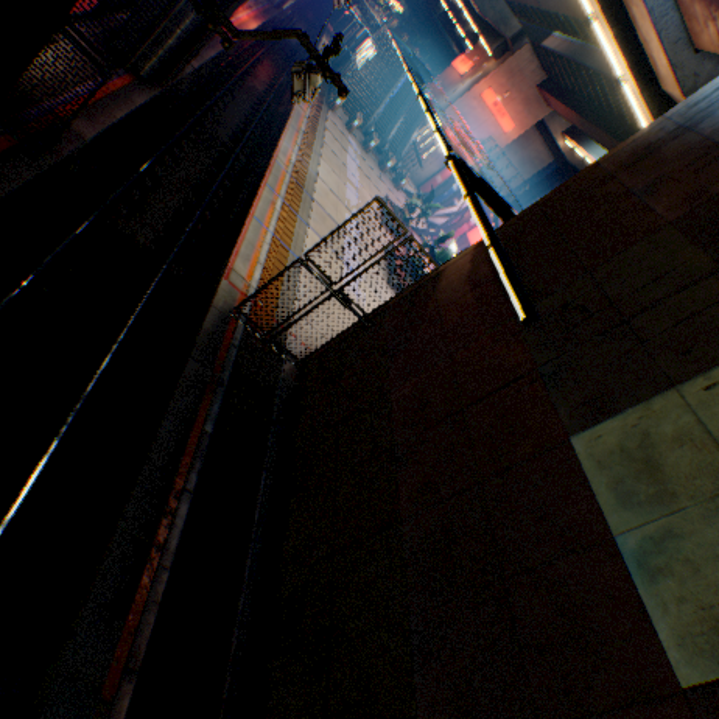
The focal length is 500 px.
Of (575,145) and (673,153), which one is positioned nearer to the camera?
(673,153)

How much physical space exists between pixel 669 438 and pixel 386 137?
137 feet

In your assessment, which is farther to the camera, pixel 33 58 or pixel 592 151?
pixel 592 151

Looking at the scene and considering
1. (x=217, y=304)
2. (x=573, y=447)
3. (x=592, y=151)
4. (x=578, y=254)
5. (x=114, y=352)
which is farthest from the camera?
(x=592, y=151)

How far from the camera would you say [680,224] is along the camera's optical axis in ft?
26.3

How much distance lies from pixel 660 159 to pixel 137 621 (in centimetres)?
1187

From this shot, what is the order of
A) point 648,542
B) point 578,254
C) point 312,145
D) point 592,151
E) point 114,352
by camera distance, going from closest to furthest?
point 648,542 → point 578,254 → point 114,352 → point 312,145 → point 592,151

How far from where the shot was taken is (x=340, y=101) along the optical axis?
3497cm

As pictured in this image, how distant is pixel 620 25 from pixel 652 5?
1570 millimetres

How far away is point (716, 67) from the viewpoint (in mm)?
14472

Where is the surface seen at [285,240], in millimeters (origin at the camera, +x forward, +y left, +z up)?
(17756, 2671, 4383)

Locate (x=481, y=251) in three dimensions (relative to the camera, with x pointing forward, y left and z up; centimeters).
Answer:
(1154, -290, 260)

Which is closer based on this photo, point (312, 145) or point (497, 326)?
point (497, 326)

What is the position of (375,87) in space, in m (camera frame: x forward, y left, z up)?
(42.48, -1.47, 24.44)

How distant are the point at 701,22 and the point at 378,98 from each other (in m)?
33.6

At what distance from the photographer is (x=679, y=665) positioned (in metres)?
5.01

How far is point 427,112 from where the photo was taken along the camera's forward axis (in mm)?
14877

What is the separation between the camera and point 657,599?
17.8ft

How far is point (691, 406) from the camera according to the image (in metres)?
6.26

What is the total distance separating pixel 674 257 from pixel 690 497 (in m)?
3.96

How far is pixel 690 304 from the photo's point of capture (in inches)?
279

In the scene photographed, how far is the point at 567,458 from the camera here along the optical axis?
703cm

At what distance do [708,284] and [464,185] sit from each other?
485cm
